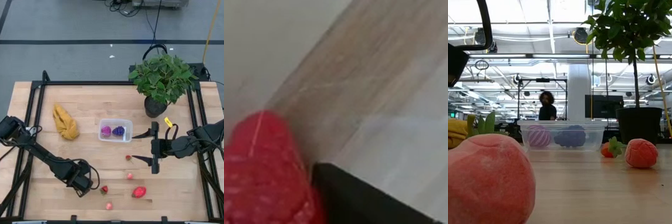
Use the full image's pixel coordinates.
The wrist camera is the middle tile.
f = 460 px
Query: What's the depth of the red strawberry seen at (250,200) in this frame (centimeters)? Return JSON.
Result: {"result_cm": 8.6}
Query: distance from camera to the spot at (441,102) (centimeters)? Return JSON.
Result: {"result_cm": 11.5}
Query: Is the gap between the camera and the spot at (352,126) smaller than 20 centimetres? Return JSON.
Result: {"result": true}
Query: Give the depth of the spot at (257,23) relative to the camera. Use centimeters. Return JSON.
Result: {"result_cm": 9.6}
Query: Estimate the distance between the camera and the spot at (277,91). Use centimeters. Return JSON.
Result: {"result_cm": 10.2}
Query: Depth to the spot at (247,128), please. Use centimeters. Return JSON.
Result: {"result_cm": 9.8}
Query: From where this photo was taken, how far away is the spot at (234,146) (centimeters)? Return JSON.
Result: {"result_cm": 9.4}
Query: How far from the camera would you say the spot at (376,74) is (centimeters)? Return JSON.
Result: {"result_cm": 10.8}
